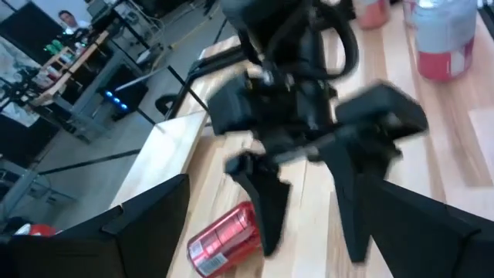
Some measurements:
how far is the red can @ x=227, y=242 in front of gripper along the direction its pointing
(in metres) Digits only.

0.165

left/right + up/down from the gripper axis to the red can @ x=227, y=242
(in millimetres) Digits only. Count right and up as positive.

[-40, -180]

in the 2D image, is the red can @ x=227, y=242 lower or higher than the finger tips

lower

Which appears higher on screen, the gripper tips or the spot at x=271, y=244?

the gripper tips

